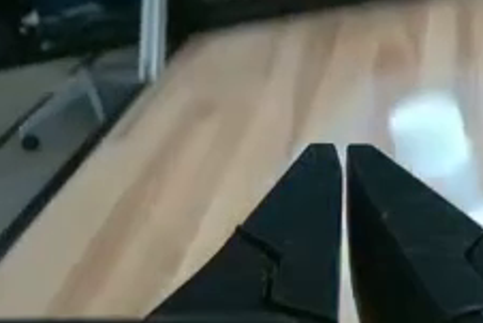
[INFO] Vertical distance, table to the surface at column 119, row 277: 0 cm
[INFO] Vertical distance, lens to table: 25 cm
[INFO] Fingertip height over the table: 19 cm
